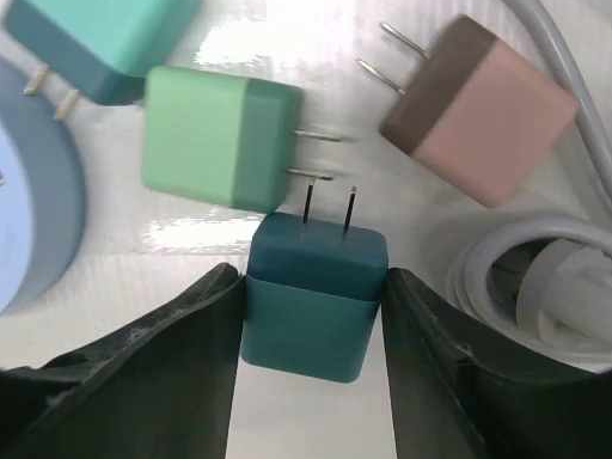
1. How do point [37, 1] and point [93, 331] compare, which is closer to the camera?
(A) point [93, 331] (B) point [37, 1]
B
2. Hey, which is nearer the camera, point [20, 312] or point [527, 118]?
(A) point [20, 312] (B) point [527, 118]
B
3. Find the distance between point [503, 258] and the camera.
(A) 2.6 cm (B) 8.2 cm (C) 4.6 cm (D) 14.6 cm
D
